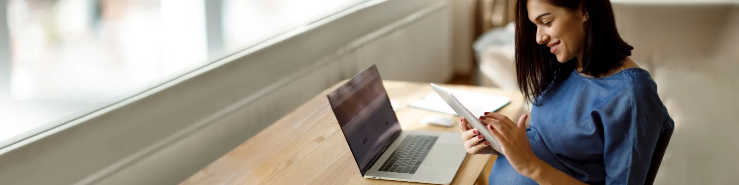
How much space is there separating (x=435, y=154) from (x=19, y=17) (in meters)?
0.99

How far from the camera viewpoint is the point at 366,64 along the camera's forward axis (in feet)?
9.18

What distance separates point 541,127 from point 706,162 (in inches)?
43.2

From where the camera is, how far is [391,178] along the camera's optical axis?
53.7 inches

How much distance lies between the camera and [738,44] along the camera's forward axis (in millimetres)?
2128

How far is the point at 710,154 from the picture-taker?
2030mm

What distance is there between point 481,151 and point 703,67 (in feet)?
4.57

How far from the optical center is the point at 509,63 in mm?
3053

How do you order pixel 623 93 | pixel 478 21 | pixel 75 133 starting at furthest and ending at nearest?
pixel 478 21, pixel 75 133, pixel 623 93

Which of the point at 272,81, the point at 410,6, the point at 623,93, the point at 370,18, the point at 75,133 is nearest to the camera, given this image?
the point at 623,93

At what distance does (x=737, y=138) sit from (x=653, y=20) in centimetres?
54

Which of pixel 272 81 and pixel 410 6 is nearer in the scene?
pixel 272 81

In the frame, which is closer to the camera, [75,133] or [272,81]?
[75,133]

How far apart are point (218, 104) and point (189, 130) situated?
5.5 inches

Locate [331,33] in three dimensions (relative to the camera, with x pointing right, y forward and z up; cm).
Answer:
(-15, 241, 24)

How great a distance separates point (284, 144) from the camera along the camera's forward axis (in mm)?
1634

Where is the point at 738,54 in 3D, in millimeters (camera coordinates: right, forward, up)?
(1308, 2132, 136)

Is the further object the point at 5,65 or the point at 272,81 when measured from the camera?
the point at 272,81

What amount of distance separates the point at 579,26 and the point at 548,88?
0.23 meters

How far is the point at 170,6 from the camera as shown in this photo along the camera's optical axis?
1709 mm

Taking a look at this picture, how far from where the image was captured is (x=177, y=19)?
1731mm

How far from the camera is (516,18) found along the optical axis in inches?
48.6

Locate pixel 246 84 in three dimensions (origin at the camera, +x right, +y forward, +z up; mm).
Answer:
(-384, 1881, 24)
